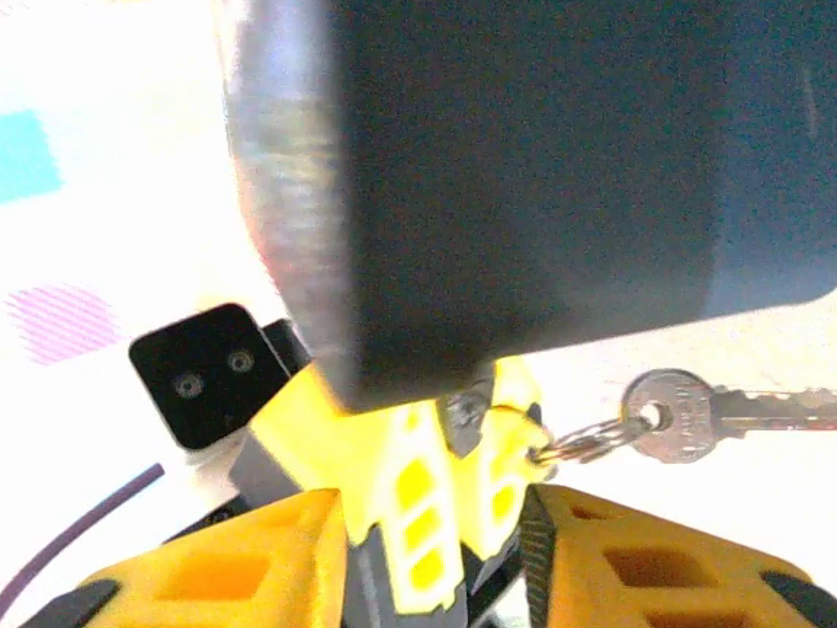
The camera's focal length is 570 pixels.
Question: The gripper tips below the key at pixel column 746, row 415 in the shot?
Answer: yes

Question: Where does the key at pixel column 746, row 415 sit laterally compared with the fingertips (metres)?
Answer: right: 0.074

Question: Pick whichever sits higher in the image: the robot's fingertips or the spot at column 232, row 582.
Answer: the robot's fingertips

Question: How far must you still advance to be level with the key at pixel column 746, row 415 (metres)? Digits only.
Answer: 0.041

